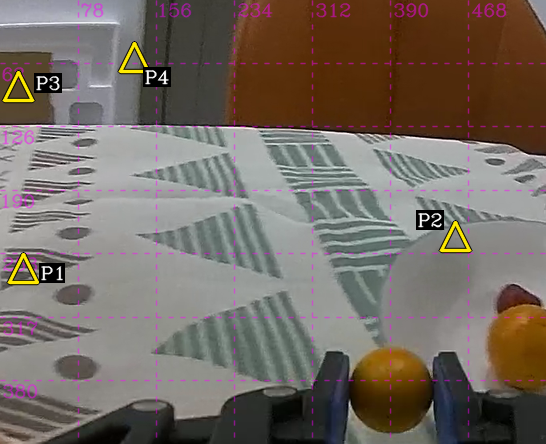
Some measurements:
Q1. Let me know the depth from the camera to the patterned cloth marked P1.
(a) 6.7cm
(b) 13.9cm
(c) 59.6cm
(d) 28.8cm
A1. (d)

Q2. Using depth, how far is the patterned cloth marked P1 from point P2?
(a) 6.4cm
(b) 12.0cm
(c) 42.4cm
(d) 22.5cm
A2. (d)

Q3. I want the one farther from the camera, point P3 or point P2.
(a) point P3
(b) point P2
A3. (a)

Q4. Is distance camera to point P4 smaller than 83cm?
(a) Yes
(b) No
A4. (b)

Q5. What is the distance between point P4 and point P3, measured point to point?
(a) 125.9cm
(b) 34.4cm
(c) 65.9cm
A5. (b)

